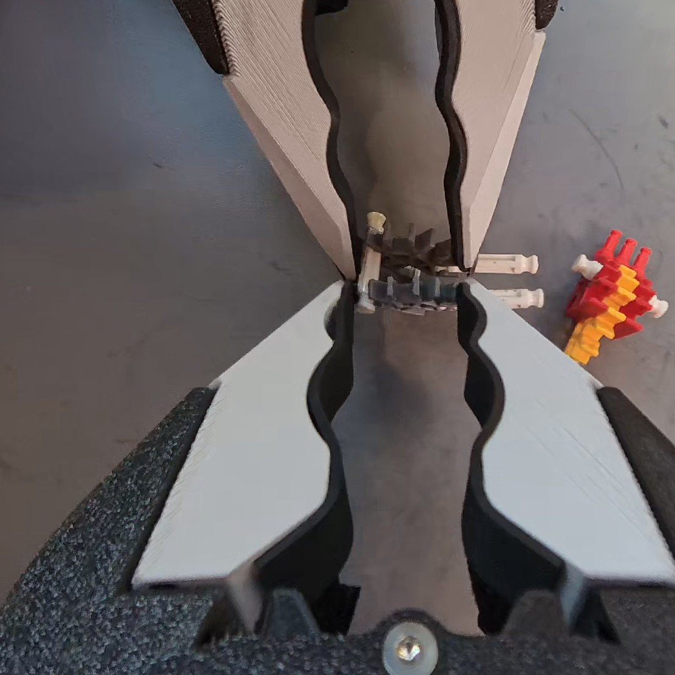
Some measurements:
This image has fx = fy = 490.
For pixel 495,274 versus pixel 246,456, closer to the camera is pixel 246,456.
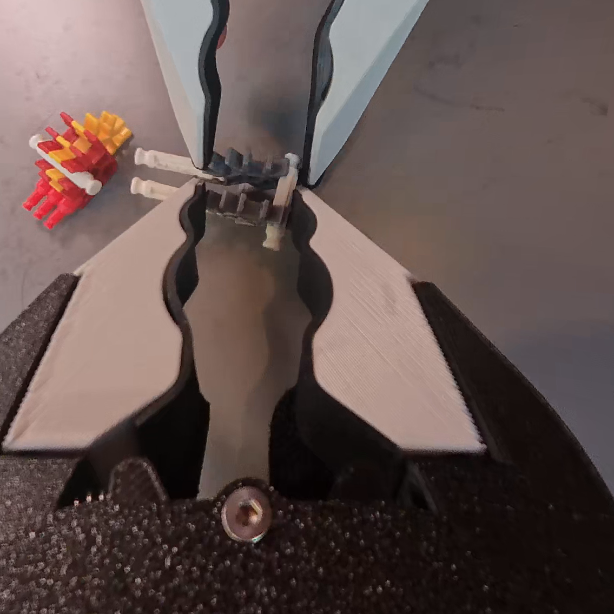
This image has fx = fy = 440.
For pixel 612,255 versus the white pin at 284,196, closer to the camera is the white pin at 284,196.
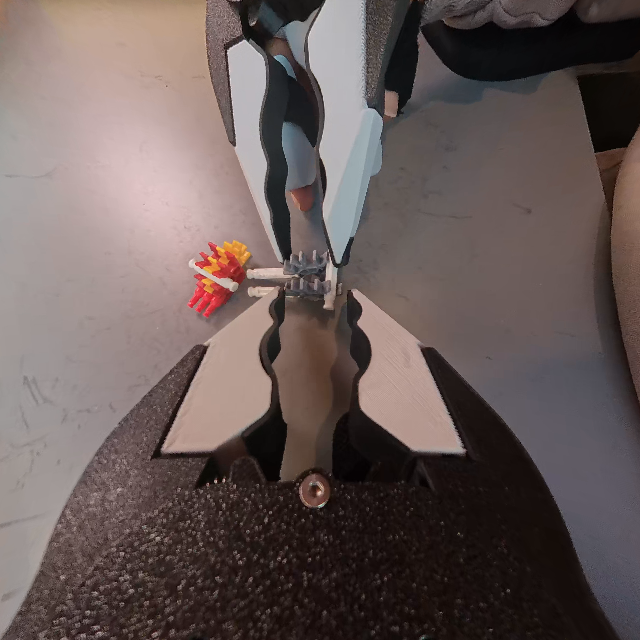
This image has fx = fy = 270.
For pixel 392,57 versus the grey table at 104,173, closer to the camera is pixel 392,57.
